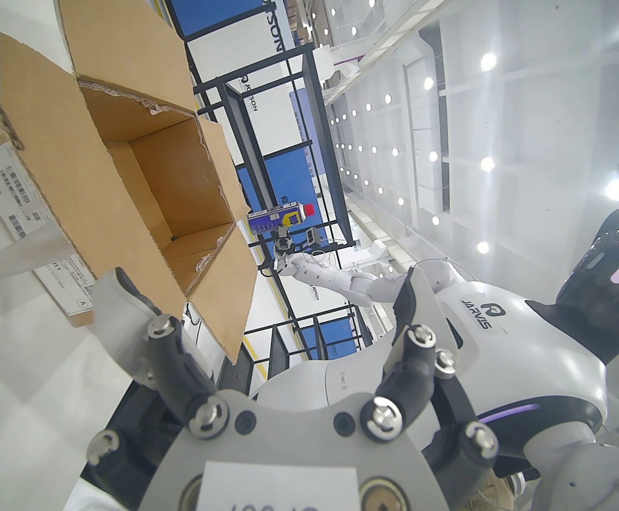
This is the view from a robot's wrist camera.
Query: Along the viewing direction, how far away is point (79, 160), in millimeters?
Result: Depth: 165 mm.
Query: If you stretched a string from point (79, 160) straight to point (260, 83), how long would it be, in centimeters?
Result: It's about 304.3 cm.
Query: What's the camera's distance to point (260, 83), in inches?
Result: Roughly 99.7 in from the viewpoint.
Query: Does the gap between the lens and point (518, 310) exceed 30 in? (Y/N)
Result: N
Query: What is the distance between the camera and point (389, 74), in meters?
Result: Around 4.828 m.
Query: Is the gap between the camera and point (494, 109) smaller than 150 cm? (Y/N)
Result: N
